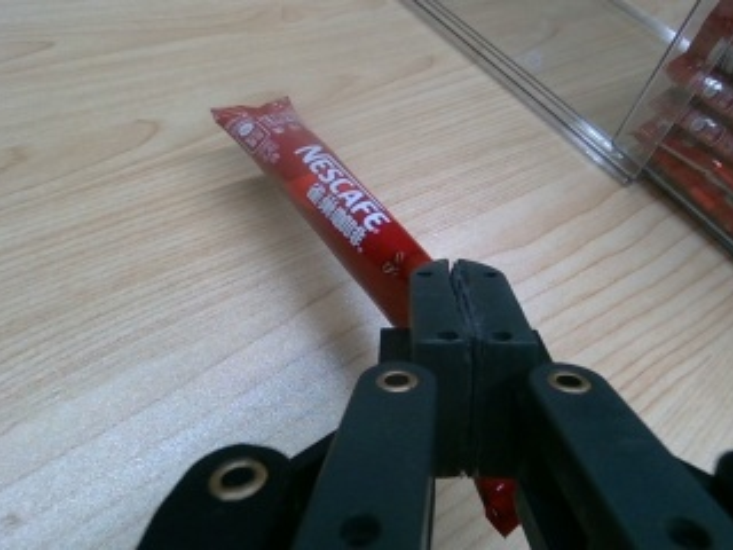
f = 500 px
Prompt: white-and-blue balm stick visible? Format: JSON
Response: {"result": false}

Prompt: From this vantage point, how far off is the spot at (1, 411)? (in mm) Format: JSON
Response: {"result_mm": 120}

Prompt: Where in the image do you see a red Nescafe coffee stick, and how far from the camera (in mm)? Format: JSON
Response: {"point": [330, 195], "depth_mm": 129}

